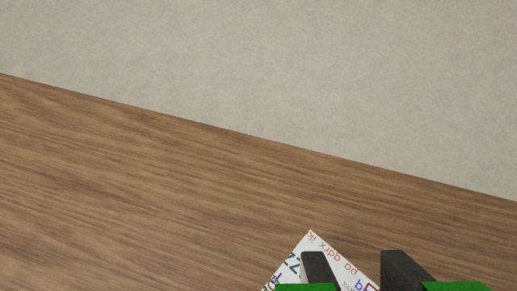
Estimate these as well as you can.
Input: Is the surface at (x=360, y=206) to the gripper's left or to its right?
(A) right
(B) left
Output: (A)
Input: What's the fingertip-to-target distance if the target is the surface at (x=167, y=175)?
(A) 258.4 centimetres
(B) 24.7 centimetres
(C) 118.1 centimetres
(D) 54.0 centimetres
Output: (B)
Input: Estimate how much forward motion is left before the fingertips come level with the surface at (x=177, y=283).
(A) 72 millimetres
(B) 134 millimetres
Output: (B)
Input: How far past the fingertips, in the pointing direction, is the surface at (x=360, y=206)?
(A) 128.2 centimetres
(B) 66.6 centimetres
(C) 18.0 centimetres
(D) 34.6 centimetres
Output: (C)
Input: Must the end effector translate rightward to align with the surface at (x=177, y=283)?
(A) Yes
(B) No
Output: (B)
